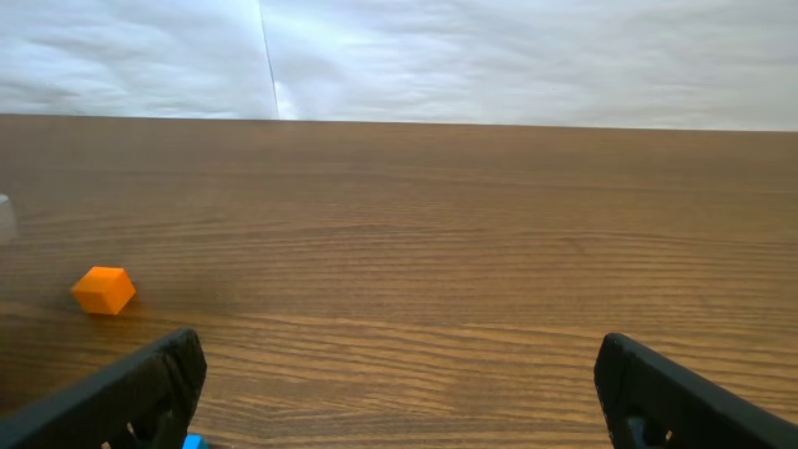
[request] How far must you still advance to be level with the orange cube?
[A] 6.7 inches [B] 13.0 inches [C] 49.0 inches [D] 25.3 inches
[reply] A
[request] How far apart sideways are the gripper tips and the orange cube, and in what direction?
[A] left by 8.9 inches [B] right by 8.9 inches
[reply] A
